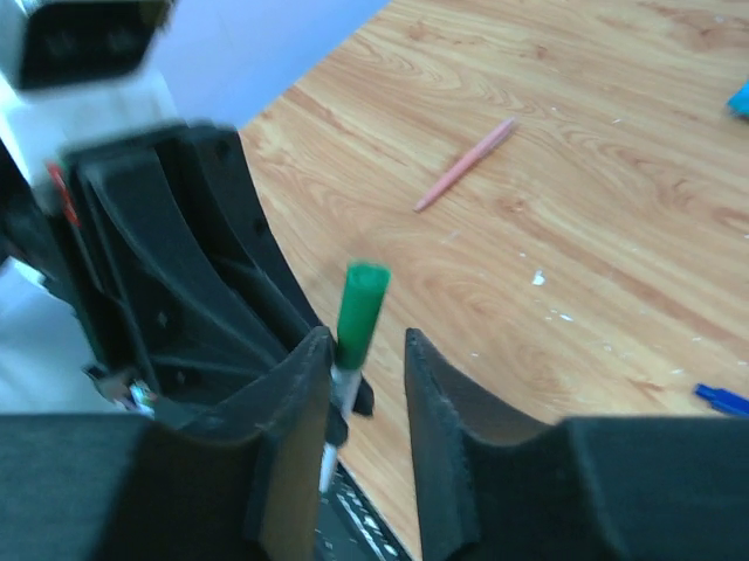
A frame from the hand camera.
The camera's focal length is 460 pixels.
In the direction the fingers point, how far is the blue-ended pen near (721,400) ahead of the jaws? (Unit: centimetres) A rough figure will do. Leave out the unit.
5

Is the gripper going to be short of the orange-ended pen near (503,131) even after moving 80 centimetres in the direction it points? (Y/N)
N

Please say whether the blue-ended pen near (721,400) lies to the right of the robot's hand. (Y/N)
Y

How far to the left or right of where the gripper is pointing is the orange-ended pen near (503,131)? (Unit: centimetres) A rough figure will do. Leave out the unit. Use signs: + is right.
15

